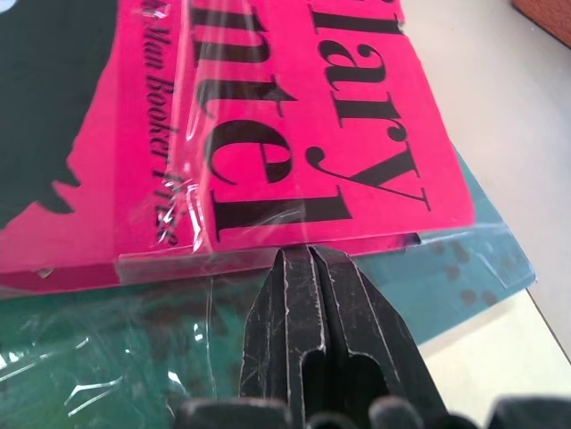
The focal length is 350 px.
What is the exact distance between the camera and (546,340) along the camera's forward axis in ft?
0.546

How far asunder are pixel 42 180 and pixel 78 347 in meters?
0.045

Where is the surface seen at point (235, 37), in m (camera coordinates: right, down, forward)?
(-0.015, -0.058, 0.116)

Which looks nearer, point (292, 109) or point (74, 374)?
point (74, 374)

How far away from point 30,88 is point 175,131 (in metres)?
0.040

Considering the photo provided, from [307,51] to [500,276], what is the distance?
0.384ft

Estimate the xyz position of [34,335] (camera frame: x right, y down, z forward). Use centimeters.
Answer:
(-6.5, 3.2, 9.2)

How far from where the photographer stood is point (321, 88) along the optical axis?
0.391 feet

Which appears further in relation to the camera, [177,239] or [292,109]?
[292,109]

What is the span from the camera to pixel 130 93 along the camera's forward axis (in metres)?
0.101

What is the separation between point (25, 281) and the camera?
85mm

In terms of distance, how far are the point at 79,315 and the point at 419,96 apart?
0.438ft

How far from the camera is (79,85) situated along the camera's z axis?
99mm

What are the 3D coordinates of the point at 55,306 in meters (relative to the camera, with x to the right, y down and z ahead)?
(-0.061, 0.025, 0.095)

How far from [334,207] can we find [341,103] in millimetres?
39

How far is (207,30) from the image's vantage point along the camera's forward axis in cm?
11.4

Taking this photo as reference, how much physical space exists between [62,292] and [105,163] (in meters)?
0.037

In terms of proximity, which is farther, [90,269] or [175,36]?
[175,36]

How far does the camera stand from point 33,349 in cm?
9.2

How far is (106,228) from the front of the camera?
0.088m

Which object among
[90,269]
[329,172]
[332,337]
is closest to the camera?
[332,337]

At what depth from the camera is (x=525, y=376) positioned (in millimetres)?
155

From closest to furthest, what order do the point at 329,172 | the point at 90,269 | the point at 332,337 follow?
the point at 332,337
the point at 90,269
the point at 329,172
